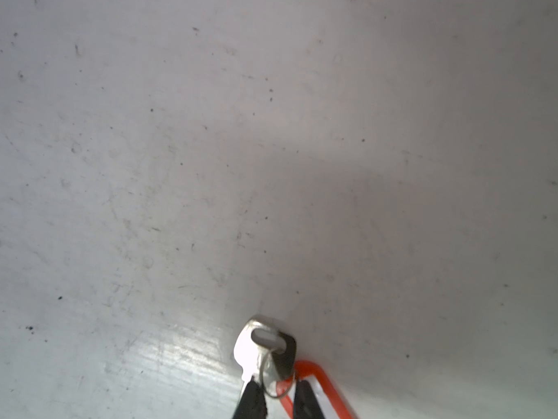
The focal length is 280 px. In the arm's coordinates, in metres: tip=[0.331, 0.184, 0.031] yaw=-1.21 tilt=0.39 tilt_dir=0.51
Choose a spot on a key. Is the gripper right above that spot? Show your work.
Key: pixel (256, 348)
Where the gripper would land: (277, 365)
Error right in the image ≈ -0.009 m
Error up in the image ≈ 0.007 m
Image right, in the arm's axes = (cos(yaw), sin(yaw)) = (cos(-1.21), sin(-1.21)) = (0.353, -0.936)
Image up, in the arm's axes = (-sin(yaw), cos(yaw)) = (0.936, 0.353)
Move = error right × image right + error up × image up = -0.009 × (0.353, -0.936) + 0.007 × (0.936, 0.353) = (0.003, 0.011) m
Goal = tip + move = (0.331, 0.184) + (0.003, 0.011) = (0.334, 0.195) m
Length of the move = √(0.003² + 0.011²) = 0.011 m
Lined up (within 0.02 m)? 0.011 < 0.02, so yes
